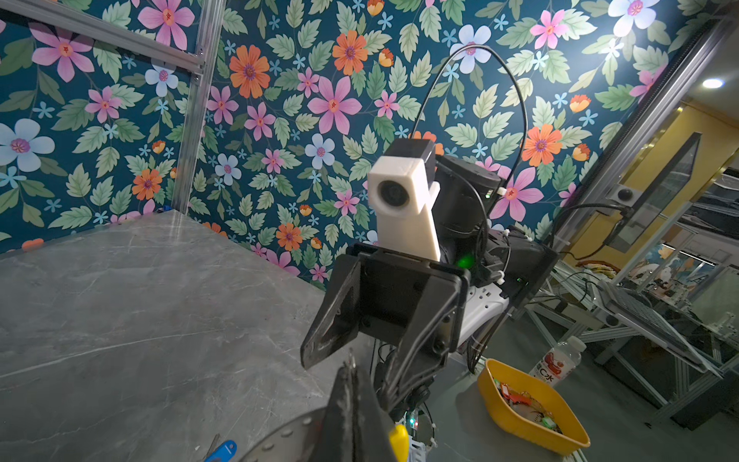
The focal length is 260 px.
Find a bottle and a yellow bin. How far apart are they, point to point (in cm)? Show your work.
Bottle: at (558, 363), depth: about 74.7 cm
Yellow bin: at (565, 443), depth: about 59.3 cm
Offset in the image plane: about 14.4 cm
Depth offset = 74.7 - 59.3 = 15.4 cm
Straight-line distance = sqrt(offset in the image plane^2 + depth offset^2) = sqrt(14.4^2 + 15.4^2) = 21.1 cm
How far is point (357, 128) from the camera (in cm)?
68.9
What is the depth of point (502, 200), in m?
0.666
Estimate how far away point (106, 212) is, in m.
0.640
